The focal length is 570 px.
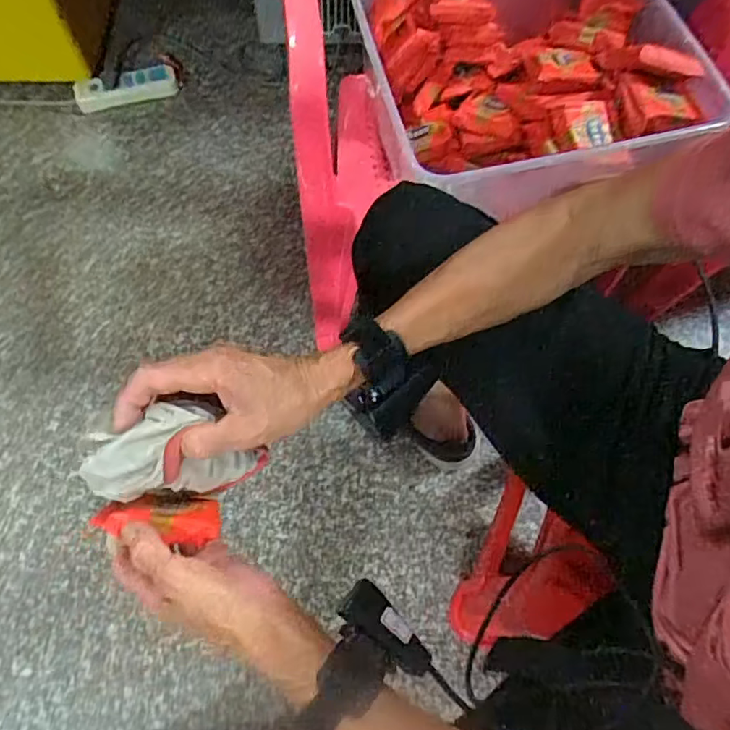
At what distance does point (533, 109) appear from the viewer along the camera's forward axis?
59.3 centimetres

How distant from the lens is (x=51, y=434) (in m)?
0.876

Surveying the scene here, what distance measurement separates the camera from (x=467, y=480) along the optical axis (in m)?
0.873

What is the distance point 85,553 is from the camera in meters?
0.806

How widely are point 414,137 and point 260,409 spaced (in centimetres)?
45.2

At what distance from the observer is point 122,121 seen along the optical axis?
112.0 cm

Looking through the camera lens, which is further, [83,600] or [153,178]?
[153,178]

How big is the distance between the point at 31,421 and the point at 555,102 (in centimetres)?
85.3

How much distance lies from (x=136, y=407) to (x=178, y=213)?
0.764 m

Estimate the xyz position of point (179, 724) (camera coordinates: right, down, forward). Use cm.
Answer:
(-24.2, 46.5, 74.0)

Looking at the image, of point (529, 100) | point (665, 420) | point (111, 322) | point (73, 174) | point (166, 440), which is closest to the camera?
point (166, 440)

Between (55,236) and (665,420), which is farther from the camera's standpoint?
(55,236)

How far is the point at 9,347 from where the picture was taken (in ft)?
3.051

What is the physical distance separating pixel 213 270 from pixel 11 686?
0.675 m

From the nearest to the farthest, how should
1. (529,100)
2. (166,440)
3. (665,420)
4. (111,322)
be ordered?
(166,440) → (665,420) → (529,100) → (111,322)

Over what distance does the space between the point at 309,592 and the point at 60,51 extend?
1090 millimetres

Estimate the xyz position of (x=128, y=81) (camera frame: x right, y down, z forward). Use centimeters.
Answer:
(-47.4, -56.8, 112.6)

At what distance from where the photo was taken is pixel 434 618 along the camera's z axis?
2.658 feet

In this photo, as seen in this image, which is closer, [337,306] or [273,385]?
[273,385]

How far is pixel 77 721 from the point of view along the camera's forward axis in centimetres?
73.6

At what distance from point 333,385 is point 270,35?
1079 millimetres

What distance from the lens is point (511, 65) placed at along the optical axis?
27.13 inches

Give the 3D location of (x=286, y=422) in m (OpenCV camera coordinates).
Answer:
(-0.053, 0.038, 0.382)
